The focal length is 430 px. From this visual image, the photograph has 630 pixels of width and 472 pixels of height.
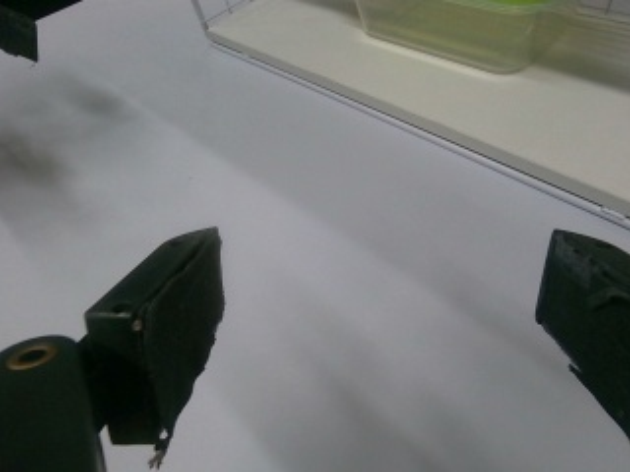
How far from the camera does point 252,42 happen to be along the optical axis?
1.111ft

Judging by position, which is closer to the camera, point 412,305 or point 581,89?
point 412,305

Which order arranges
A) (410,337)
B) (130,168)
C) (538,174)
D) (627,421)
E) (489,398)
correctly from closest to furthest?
(627,421) → (489,398) → (410,337) → (538,174) → (130,168)

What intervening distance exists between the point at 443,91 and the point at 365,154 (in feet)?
0.207

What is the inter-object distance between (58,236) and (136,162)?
0.223 feet

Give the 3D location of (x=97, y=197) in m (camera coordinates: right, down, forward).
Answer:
(-0.137, -0.024, 0.277)

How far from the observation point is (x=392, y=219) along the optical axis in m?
0.223

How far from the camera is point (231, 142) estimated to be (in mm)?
288

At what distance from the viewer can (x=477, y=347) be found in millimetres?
174

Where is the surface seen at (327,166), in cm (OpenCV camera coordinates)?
(0.8, -4.2, 25.7)

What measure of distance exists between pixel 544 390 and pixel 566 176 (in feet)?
0.346

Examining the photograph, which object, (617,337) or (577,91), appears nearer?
(617,337)

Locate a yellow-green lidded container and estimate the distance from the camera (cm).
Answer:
(457, 30), 25.9 cm

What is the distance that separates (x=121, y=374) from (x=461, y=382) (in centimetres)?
13.8

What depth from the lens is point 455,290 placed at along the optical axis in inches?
7.53

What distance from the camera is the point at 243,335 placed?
198 mm

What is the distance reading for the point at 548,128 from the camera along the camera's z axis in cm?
22.3

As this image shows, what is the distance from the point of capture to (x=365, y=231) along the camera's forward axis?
221 mm
